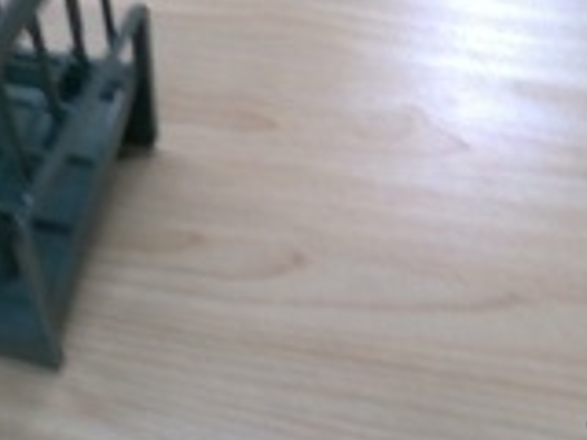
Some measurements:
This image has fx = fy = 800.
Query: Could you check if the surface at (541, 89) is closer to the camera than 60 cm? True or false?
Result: true
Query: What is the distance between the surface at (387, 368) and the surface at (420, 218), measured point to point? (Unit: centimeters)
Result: 5.8 cm
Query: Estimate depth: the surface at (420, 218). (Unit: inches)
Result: 10.3 in
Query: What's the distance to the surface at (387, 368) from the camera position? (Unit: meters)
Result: 0.225 m
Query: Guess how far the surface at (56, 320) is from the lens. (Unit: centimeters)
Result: 21.9 cm
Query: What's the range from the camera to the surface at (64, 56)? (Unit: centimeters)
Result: 24.5 cm
